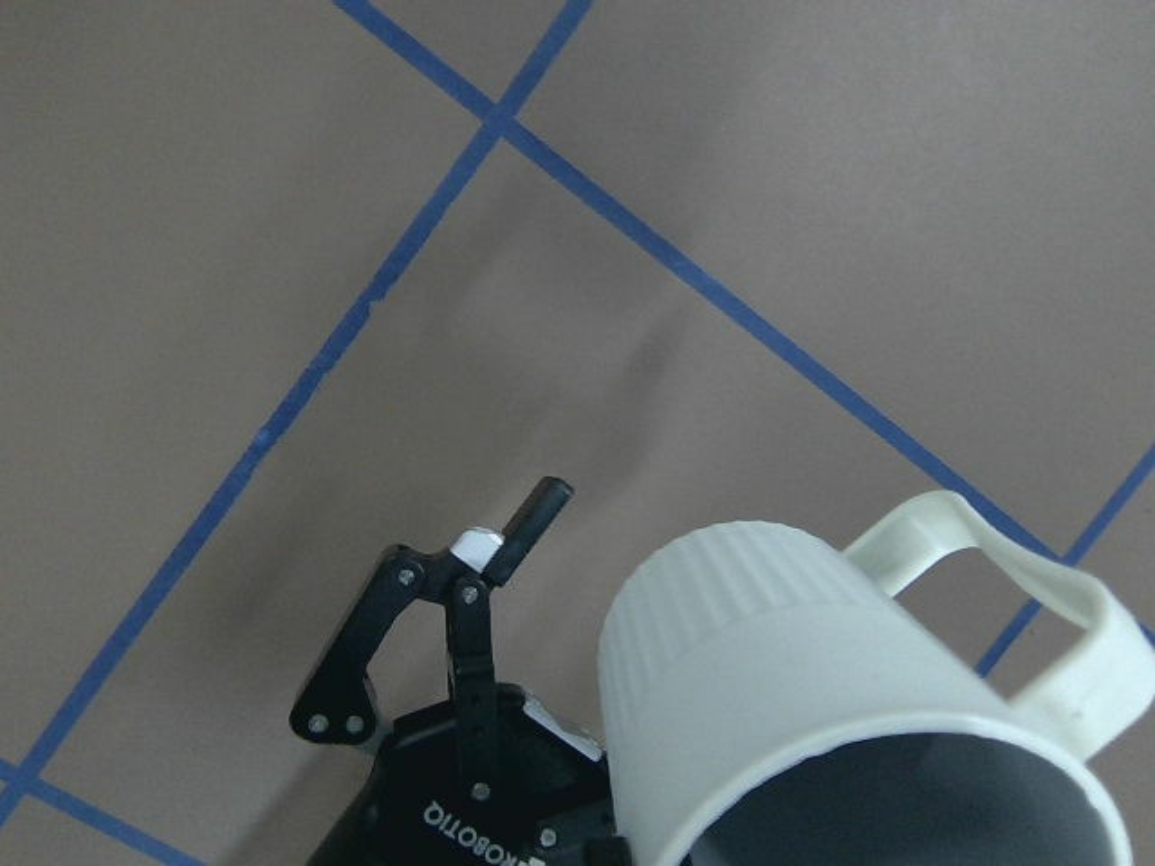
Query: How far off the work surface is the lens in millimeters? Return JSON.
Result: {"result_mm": 410}
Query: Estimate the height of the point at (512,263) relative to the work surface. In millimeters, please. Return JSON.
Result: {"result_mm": 0}
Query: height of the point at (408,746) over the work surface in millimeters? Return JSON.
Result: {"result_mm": 181}
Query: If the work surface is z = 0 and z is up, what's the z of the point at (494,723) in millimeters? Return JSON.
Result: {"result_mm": 181}
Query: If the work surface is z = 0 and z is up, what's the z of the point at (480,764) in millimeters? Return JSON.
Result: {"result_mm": 183}
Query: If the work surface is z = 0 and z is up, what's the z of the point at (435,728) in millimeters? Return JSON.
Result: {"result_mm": 178}
